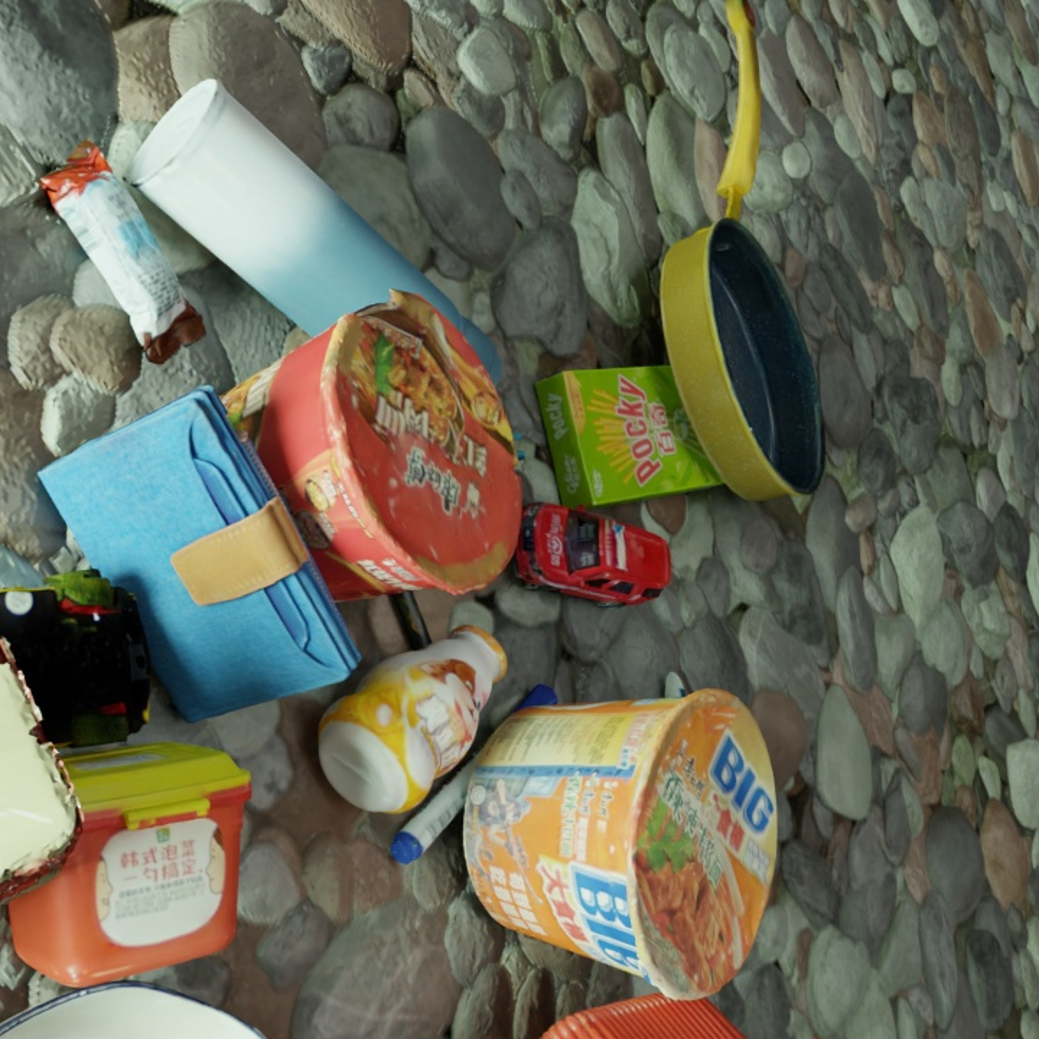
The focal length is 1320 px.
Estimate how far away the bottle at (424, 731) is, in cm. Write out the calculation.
Endpoints: (336, 791), (493, 636)
True size ≈ 10.9 cm
Size in pixels = √((493 − 336)² + (791 − 636)²) = 221 px
Depth = focal length × true size / size in pixels = 1320 × 10.9 / 221 = 65.1 cm
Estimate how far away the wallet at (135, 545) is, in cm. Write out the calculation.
Endpoints: (128, 423), (282, 699)
True size ≈ 13.2 cm
Size in pixels = √((282 − 128)² + (699 − 423)²) = 316 px
Depth = focal length × true size / size in pixels = 1320 × 13.2 / 316 = 55.1 cm
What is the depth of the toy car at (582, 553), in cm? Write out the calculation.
Endpoints: (519, 540), (672, 575)
True size ≈ 9.3 cm
Size in pixels = √((672 − 519)² + (575 − 540)²) = 157 px
Depth = focal length × true size / size in pixels = 1320 × 9.3 / 157 = 78.2 cm
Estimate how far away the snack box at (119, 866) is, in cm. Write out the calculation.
Endpoints: (128, 746), (128, 977)
True size ≈ 9.1 cm
Size in pixels = 977 − 746 = 231 px
Depth = focal length × true size / size in pixels = 1320 × 9.1 / 231 = 52.0 cm
